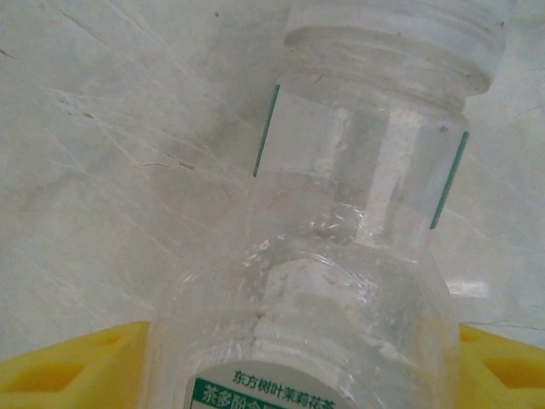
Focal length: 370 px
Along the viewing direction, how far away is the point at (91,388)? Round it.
About 6 centimetres
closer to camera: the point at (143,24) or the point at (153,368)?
The point at (153,368)
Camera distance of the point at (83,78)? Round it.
About 11 centimetres
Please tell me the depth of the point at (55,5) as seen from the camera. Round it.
About 10 centimetres
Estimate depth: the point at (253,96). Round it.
About 11 centimetres
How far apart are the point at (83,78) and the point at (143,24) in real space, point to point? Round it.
About 2 centimetres
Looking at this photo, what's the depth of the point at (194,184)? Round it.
About 12 centimetres
